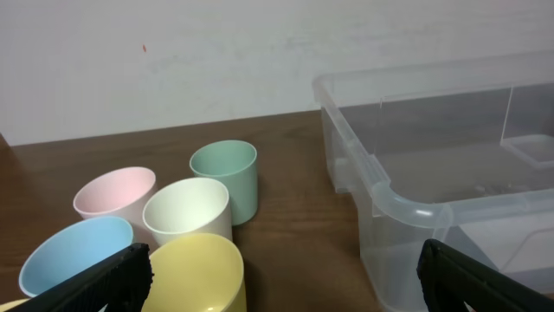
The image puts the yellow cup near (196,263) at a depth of 22.6 centimetres.
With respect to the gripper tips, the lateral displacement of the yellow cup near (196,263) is 6.5 centimetres to the left.
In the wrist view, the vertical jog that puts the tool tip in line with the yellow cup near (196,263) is 10.4 centimetres down.
